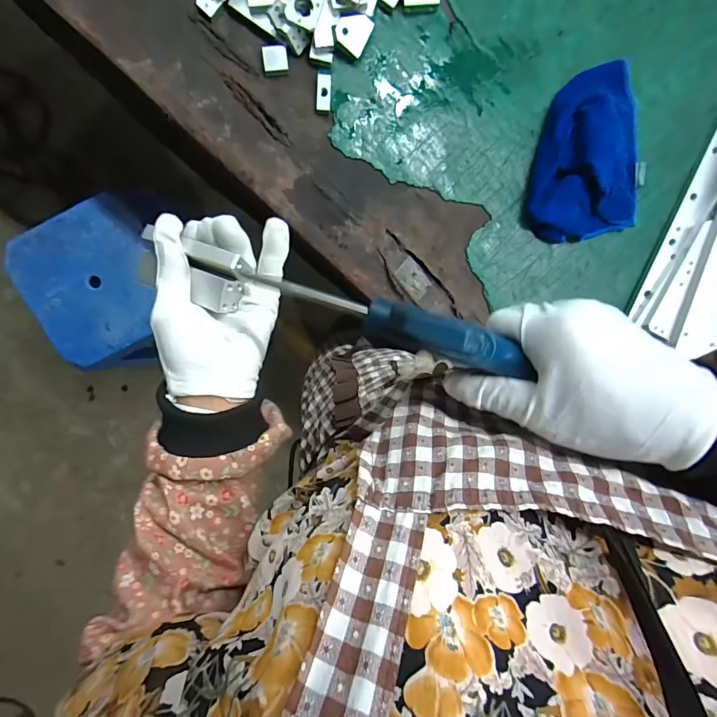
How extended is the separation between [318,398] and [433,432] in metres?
0.296

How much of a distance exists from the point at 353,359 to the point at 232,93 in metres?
0.332

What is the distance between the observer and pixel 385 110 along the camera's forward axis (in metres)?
0.466

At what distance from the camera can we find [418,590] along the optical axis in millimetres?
163

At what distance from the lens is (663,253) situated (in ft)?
1.641

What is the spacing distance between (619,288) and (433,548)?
1.575ft

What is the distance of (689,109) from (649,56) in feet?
0.269

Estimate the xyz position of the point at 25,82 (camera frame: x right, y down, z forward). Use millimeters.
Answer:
(-884, -733, 1068)

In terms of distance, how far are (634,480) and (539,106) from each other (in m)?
0.461

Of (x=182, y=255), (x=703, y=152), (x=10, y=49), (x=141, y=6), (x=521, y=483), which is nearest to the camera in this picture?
(x=521, y=483)

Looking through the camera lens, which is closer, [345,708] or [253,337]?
[345,708]

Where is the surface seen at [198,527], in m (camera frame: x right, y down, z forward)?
(-0.110, 0.116, 0.278)

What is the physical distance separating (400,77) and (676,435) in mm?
464

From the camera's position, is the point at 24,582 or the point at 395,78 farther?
the point at 24,582

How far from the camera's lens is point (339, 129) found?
1.525 ft

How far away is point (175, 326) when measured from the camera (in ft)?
0.904

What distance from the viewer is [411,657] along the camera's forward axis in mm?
145

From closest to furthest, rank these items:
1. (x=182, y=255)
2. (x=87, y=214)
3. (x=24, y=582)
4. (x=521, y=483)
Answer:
1. (x=521, y=483)
2. (x=182, y=255)
3. (x=87, y=214)
4. (x=24, y=582)

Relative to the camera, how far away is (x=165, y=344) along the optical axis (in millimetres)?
278

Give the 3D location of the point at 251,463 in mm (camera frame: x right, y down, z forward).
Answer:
(-75, 74, 282)

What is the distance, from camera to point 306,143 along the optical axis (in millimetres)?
464

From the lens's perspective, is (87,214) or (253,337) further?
(87,214)

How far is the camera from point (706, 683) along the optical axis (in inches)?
5.93
